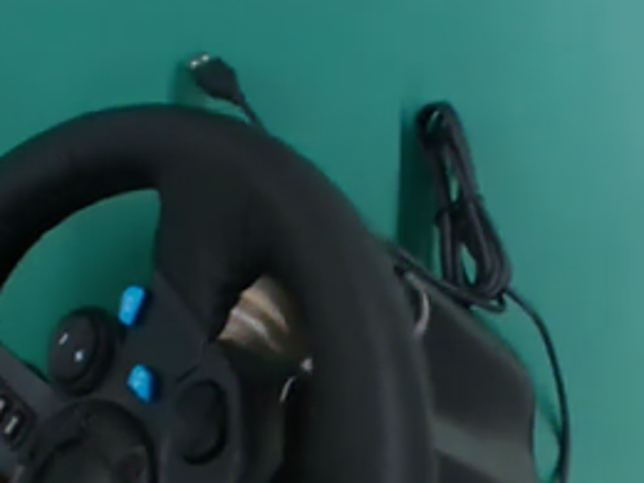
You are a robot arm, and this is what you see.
In this photo, of pixel (100, 469) and pixel (429, 97), the one closer to the camera is pixel (100, 469).
The depth of pixel (313, 479) is 29.6 centimetres.
The depth at pixel (13, 251) is 43.2 centimetres.
For pixel (26, 144) versus pixel (625, 271), the deeper object is pixel (625, 271).
From the viewpoint of this photo, pixel (367, 115) is 56.9 centimetres away.
Taking depth into account, pixel (625, 271) and pixel (367, 115) are 15.6 centimetres apart.
Straight-line distance, pixel (26, 144) to pixel (429, 97): 23.3 centimetres.
